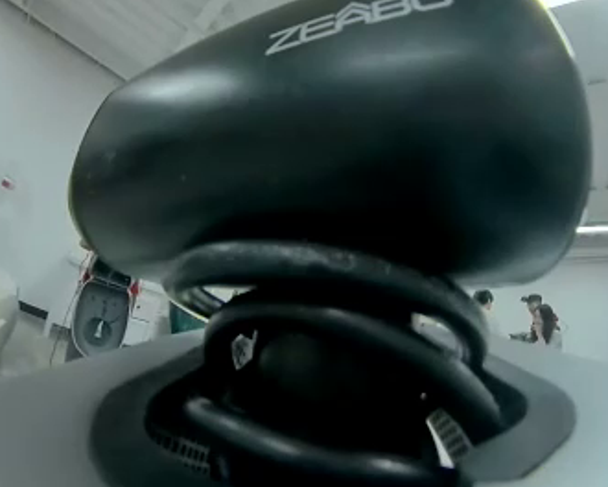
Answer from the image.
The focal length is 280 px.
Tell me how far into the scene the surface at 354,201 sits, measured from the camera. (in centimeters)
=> 7.1cm
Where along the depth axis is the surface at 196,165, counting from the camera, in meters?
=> 0.084m
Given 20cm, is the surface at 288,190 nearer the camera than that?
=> Yes
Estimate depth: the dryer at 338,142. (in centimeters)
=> 6.7cm
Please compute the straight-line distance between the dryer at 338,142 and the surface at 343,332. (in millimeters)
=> 49mm
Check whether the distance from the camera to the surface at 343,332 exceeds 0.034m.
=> Yes
